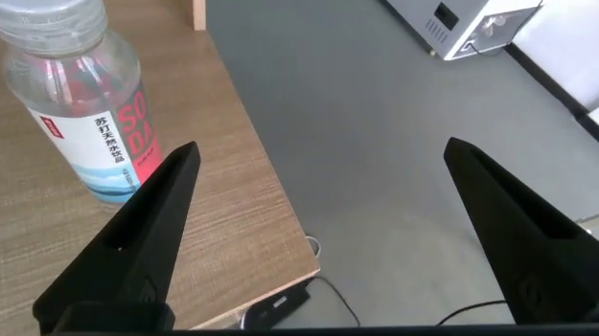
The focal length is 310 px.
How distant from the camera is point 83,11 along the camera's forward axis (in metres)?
0.111

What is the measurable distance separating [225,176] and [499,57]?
6.618 ft

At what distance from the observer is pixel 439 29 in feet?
5.066

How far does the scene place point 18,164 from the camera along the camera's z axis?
0.838 ft

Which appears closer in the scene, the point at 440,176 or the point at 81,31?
the point at 81,31

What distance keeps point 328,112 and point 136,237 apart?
1.276 m

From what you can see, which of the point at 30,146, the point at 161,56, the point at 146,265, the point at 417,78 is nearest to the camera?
the point at 146,265

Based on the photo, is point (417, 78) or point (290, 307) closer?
point (290, 307)

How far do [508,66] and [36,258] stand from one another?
2155 millimetres

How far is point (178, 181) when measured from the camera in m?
0.095

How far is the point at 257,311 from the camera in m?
0.891

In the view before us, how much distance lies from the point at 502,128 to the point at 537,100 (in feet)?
1.267

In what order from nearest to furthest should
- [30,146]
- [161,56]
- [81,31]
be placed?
[81,31]
[30,146]
[161,56]

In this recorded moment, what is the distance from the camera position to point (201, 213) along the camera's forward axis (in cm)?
27.6

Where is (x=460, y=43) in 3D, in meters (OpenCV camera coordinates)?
(0.781, -0.608, 1.509)

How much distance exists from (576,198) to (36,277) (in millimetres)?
1856

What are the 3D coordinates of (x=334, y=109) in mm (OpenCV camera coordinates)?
(147, -253, 1336)

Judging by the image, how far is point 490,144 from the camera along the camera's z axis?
1454 millimetres

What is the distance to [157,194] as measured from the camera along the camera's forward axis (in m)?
0.089

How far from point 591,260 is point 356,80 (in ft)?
4.791

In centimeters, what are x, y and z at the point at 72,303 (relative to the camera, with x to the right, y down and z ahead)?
(-4.5, 2.7, 6.0)

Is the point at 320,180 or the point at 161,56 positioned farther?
the point at 320,180

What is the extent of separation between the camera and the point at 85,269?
0.066 metres
